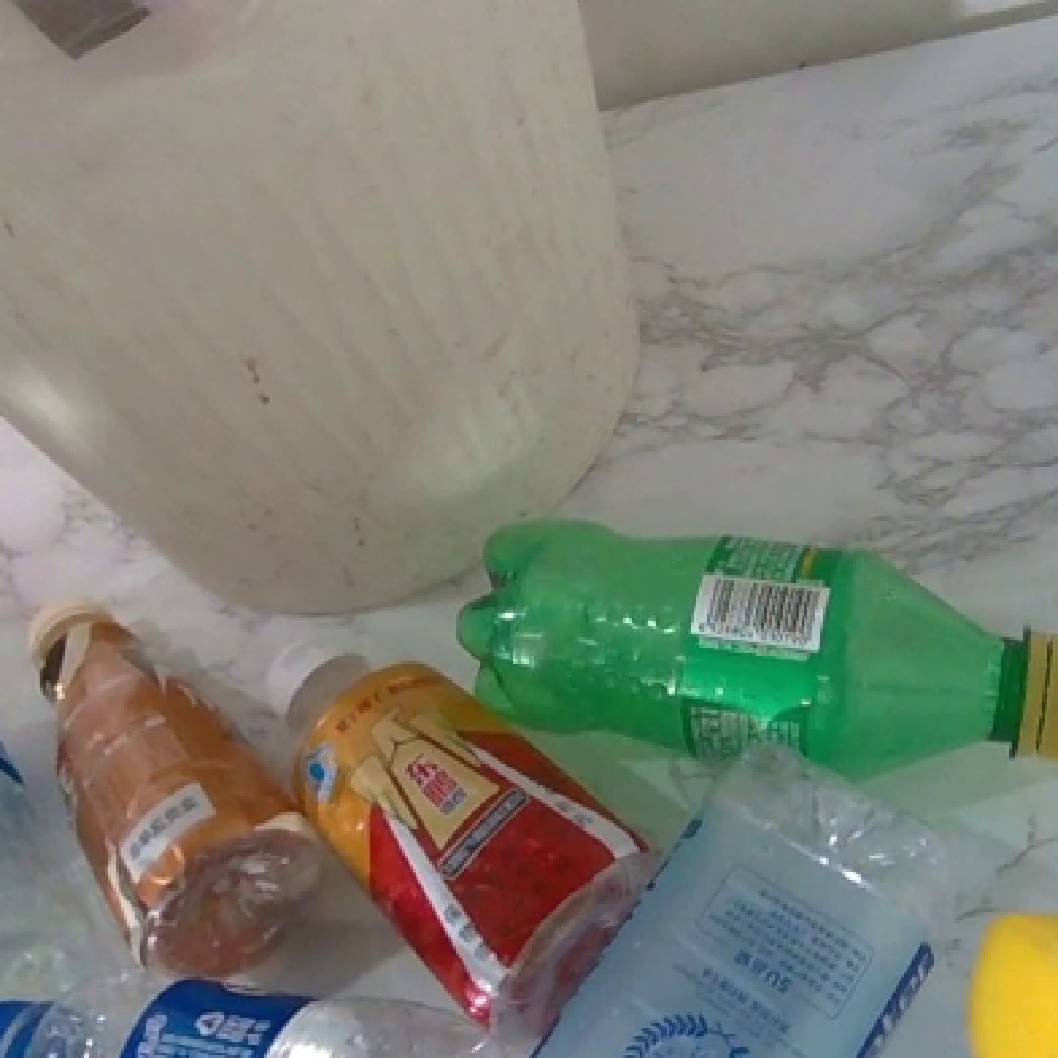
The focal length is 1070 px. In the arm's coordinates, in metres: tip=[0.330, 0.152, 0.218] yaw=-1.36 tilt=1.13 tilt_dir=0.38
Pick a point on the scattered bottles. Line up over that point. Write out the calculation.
Scattered bottles: pixel (443, 835)
Where the gripper would land: below the image
Error right in the image ~ -0.053 m
Error up in the image ~ 0.079 m
Image right, in the arm's axes = (cos(yaw), sin(yaw)) = (cos(-1.36), sin(-1.36)) = (0.209, -0.978)
Image up, in the arm's axes = (-sin(yaw), cos(yaw)) = (0.978, 0.209)
Move = error right * image right + error up * image up = -0.053 * (0.209, -0.978) + 0.079 * (0.978, 0.209) = (0.066, 0.068) m
Target = tip + move = (0.330, 0.152) + (0.066, 0.068) = (0.396, 0.220) m
Length of the move = sqrt(0.066**2 + 0.068**2) = 0.095 m
Already lined up (within 0.02 m)? 0.095 >= 0.02, so no
